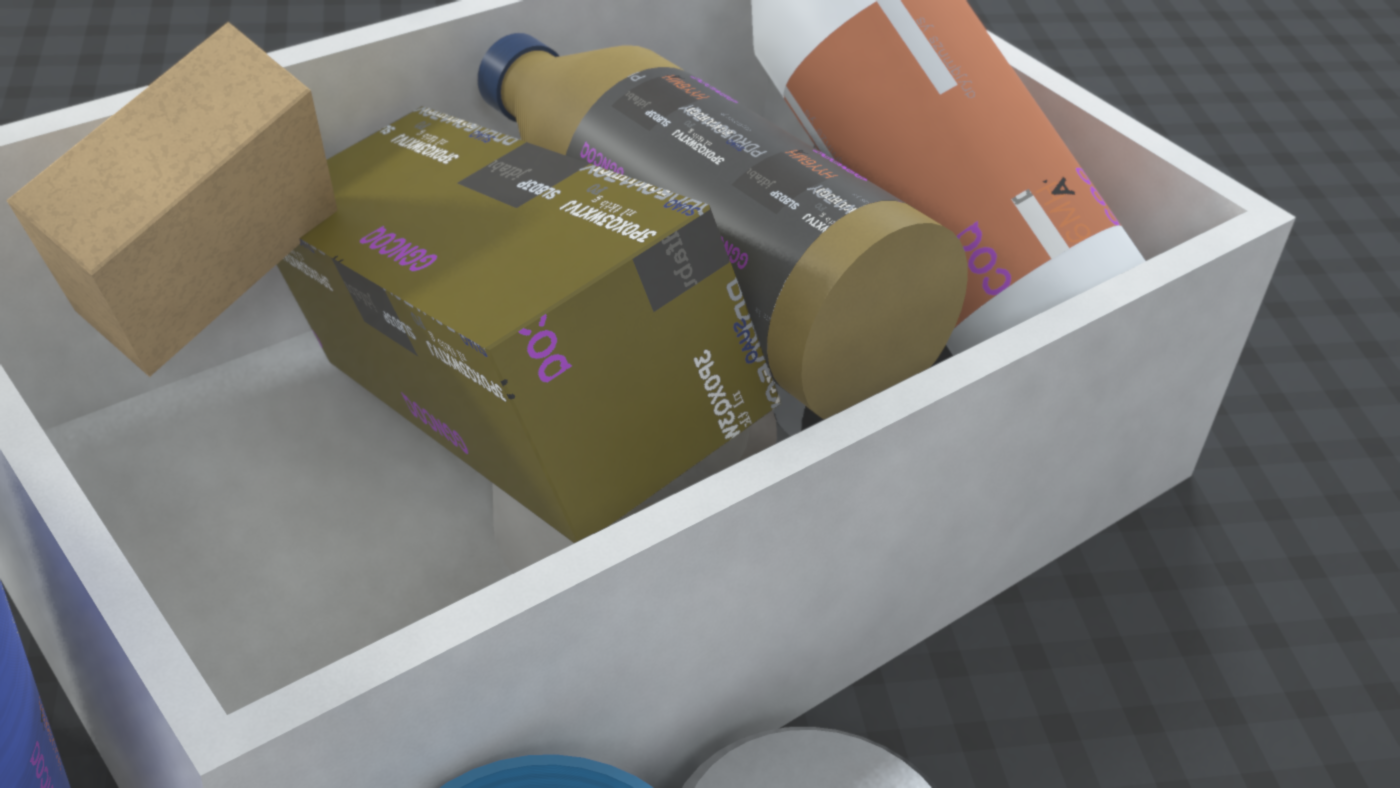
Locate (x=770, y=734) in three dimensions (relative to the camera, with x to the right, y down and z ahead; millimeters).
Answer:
(20, 98, 445)

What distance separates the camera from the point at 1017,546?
1.722 ft

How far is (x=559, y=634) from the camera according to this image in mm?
378

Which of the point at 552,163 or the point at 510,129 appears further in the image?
the point at 510,129

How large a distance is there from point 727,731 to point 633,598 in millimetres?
96

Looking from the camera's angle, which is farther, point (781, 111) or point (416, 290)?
point (781, 111)

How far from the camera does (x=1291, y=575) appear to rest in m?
0.56

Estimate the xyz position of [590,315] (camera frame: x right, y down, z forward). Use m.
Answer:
(-0.029, -0.021, 0.411)

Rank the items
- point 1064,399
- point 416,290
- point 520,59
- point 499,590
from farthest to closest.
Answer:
point 520,59, point 1064,399, point 416,290, point 499,590

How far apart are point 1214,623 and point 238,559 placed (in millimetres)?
334

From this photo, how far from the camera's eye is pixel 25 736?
0.34m

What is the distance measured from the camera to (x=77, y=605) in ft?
1.25

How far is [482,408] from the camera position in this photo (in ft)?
1.42

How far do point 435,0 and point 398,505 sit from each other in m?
0.37

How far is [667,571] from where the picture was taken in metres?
0.39

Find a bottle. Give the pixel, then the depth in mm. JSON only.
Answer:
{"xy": [775, 203], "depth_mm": 447}

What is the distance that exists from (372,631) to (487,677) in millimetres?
144

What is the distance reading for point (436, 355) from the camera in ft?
1.45
